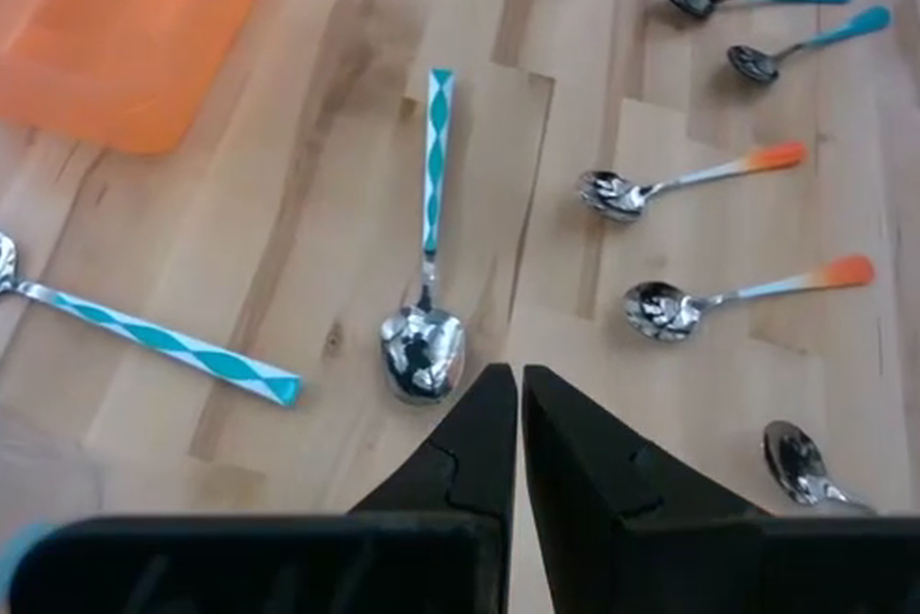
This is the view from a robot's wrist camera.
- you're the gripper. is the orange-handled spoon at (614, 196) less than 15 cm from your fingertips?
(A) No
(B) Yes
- (A) No
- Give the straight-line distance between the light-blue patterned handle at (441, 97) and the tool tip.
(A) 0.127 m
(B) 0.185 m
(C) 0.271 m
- (C) 0.271 m
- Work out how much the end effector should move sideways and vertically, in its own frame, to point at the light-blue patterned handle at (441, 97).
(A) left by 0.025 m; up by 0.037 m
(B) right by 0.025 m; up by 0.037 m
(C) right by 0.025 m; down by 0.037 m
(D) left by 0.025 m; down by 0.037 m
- (A) left by 0.025 m; up by 0.037 m
